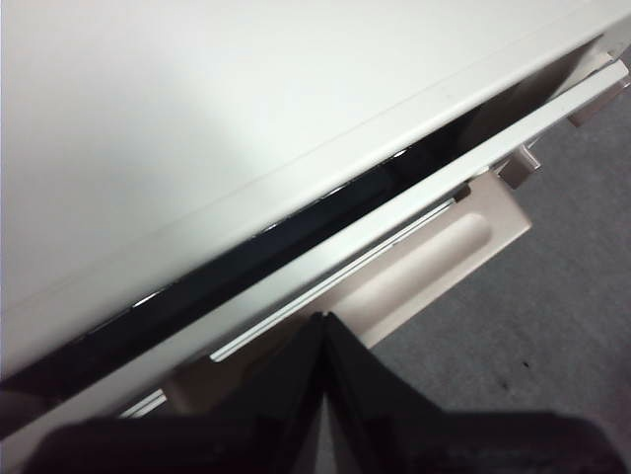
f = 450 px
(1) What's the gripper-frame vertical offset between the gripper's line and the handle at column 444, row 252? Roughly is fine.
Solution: 18mm up
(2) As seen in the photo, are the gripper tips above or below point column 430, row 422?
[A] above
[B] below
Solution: [A] above
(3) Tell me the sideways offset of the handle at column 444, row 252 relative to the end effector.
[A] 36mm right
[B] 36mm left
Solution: [A] 36mm right
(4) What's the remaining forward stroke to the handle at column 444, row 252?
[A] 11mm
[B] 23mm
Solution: [B] 23mm
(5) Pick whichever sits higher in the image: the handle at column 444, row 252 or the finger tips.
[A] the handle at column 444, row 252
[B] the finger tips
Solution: [A] the handle at column 444, row 252
